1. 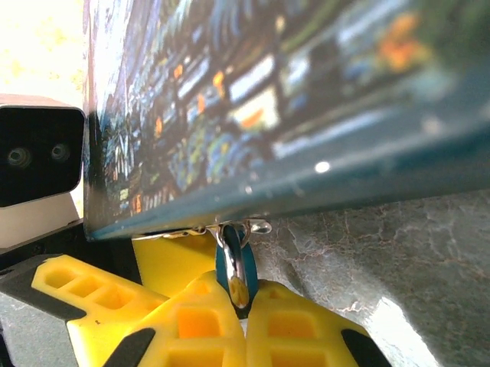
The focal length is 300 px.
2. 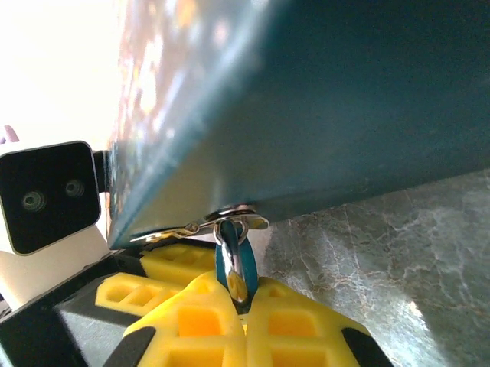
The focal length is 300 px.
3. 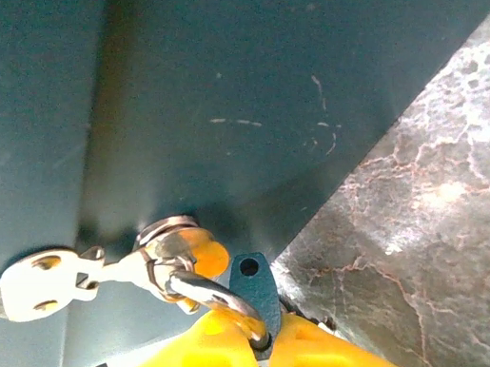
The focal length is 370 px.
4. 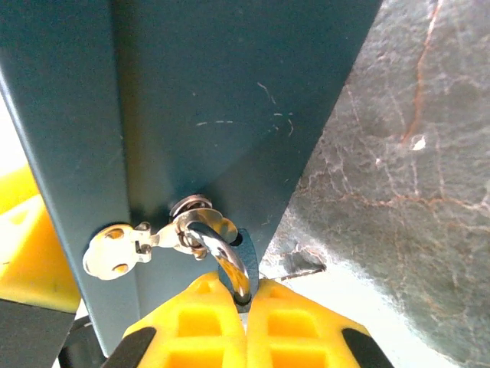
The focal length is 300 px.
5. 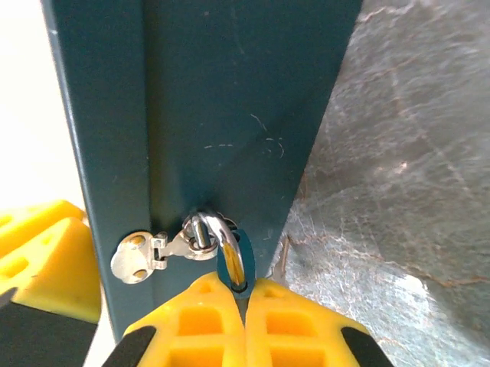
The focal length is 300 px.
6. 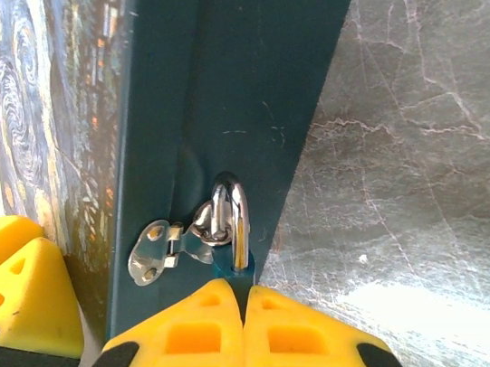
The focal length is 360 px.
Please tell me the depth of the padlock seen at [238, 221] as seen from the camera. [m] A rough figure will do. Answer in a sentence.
Looking through the camera, the padlock seen at [238, 221] is about 0.10 m away.

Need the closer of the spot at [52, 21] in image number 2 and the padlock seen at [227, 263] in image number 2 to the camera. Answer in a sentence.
Checking the spot at [52, 21] in image number 2 against the padlock seen at [227, 263] in image number 2, the one with less depth is the padlock seen at [227, 263] in image number 2.

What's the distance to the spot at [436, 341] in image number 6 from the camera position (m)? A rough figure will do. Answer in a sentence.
The depth of the spot at [436, 341] in image number 6 is 0.11 m.

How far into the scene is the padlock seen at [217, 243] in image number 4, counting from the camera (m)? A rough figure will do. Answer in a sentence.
The distance between the lens and the padlock seen at [217, 243] in image number 4 is 0.08 m.

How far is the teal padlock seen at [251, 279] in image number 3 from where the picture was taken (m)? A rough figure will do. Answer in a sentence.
The depth of the teal padlock seen at [251, 279] in image number 3 is 0.09 m.

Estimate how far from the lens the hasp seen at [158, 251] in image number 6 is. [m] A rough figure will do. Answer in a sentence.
The hasp seen at [158, 251] in image number 6 sits 0.10 m from the camera.

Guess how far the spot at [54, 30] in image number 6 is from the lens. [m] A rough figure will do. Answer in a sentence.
The camera is separated from the spot at [54, 30] in image number 6 by 0.09 m.

